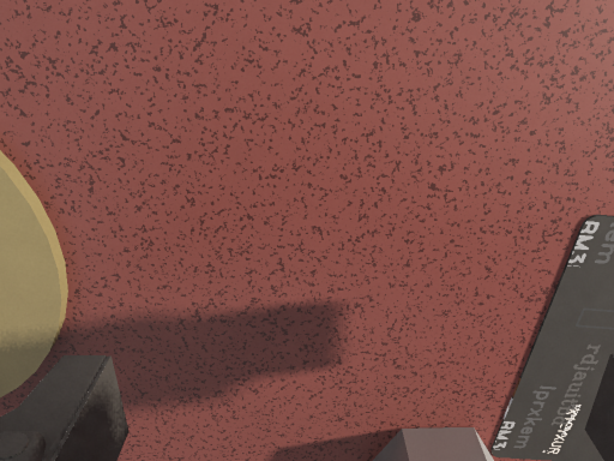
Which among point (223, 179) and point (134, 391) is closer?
point (223, 179)

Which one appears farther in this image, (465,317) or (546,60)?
(465,317)

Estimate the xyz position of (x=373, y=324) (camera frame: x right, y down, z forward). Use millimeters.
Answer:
(18, 25, 132)

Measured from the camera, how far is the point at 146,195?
0.374 ft

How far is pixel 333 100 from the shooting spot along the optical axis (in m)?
0.105

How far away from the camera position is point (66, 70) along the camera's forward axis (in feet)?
0.331

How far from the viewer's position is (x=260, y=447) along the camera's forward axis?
0.154m

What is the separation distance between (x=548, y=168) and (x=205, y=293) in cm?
8.9

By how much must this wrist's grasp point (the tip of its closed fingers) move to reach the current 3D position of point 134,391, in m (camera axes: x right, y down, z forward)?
(-0.061, 0.013, 0.040)

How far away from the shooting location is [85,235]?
11.9 cm

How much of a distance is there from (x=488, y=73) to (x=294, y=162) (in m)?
0.045

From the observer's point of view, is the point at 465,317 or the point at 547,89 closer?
the point at 547,89

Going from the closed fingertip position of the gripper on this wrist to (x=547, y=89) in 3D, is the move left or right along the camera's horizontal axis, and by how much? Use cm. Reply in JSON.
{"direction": "right", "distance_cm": 4.1}

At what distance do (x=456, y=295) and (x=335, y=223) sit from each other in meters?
0.039

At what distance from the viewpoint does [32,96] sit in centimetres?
10.3

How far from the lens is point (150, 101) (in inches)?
4.10

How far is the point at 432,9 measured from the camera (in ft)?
0.318

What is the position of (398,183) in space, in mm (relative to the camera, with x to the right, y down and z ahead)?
(21, -11, 114)

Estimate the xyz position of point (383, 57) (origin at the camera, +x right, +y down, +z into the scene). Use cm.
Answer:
(1.6, -3.6, 10.1)

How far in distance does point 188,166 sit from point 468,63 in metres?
0.064

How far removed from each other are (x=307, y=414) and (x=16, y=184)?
0.100 meters

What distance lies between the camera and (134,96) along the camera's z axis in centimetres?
10.4

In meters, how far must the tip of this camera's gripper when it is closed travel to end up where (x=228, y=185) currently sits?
0.054
